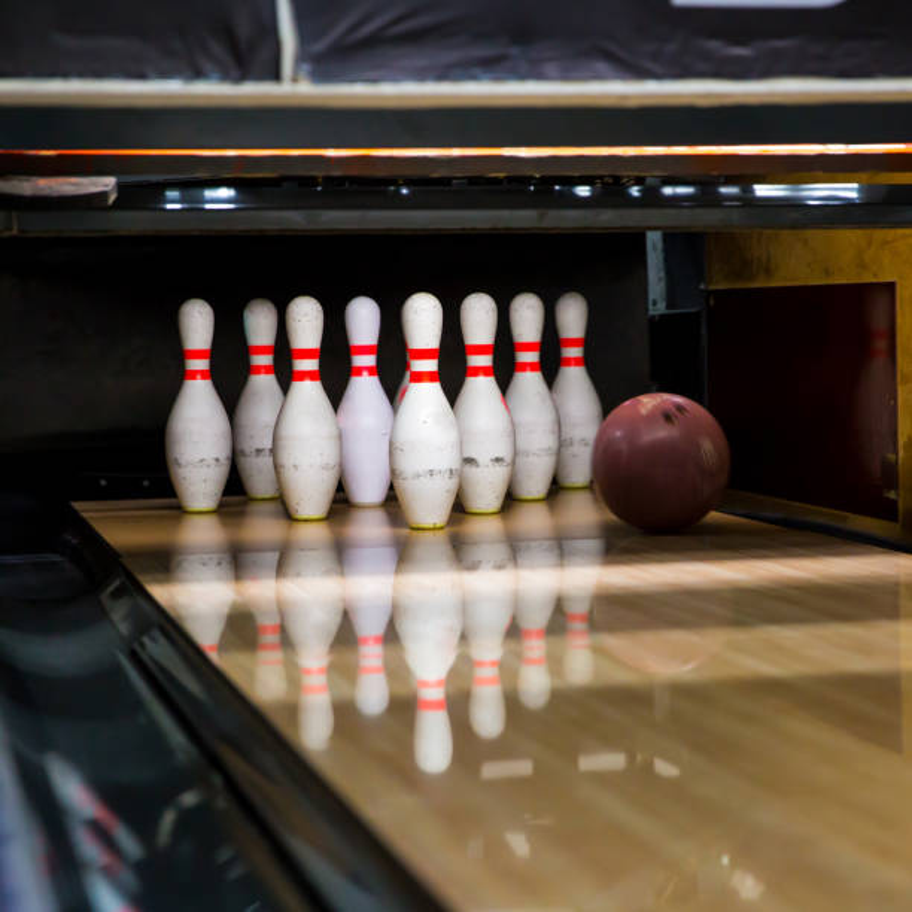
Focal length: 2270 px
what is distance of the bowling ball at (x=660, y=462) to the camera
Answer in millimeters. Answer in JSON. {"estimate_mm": 3478}
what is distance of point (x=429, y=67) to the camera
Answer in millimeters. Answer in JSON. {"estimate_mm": 2280}
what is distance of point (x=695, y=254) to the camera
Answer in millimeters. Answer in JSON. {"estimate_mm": 4599}
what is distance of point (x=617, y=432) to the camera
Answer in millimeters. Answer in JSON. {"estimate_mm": 3545}
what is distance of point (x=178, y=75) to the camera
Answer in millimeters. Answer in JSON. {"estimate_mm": 2259}
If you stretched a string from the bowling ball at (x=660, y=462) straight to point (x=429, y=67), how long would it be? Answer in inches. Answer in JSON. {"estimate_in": 51.5}
